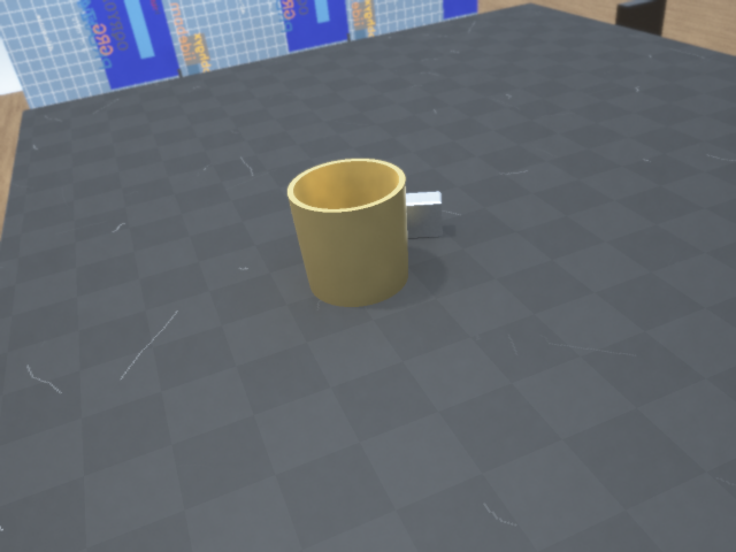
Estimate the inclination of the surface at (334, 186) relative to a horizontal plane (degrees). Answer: 88°
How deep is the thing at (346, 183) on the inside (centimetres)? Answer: 4.3 centimeters
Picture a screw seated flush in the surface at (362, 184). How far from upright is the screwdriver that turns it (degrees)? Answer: 88°
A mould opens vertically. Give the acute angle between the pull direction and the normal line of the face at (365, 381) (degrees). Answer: 0°
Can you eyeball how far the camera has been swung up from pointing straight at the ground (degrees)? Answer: 56°
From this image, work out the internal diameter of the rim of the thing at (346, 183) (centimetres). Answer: 4.2 centimeters
